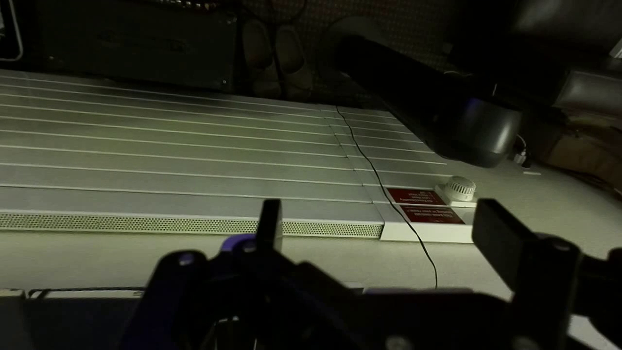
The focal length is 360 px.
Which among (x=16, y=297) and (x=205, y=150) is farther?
(x=205, y=150)

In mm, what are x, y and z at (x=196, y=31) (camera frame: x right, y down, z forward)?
(-309, -381, 941)

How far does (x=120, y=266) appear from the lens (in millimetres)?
573

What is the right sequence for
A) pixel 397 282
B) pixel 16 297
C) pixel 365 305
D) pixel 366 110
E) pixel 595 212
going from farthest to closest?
1. pixel 366 110
2. pixel 595 212
3. pixel 397 282
4. pixel 16 297
5. pixel 365 305

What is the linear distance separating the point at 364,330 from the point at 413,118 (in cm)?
75.7

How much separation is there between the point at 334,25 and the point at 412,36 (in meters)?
0.337

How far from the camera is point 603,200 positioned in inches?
44.75

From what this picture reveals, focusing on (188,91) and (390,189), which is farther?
(188,91)

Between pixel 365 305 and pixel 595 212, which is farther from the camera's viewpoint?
pixel 595 212

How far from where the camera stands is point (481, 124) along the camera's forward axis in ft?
2.145

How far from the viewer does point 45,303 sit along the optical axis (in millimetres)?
416

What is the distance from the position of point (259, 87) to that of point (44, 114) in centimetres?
70.7

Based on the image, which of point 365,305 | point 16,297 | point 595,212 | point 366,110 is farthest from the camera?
point 366,110

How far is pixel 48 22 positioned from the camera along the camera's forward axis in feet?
2.890

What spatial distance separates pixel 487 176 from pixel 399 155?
0.312 metres

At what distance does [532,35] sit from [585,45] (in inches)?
7.43

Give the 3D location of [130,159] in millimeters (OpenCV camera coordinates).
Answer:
(-399, -37, 781)

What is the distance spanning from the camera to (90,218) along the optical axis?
0.603 metres

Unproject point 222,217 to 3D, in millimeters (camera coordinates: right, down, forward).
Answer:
(-167, 75, 653)

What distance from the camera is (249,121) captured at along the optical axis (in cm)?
108.8

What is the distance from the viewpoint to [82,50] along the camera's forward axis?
92.3 cm

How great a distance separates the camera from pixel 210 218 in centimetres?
64.6

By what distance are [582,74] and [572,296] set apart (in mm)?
1124
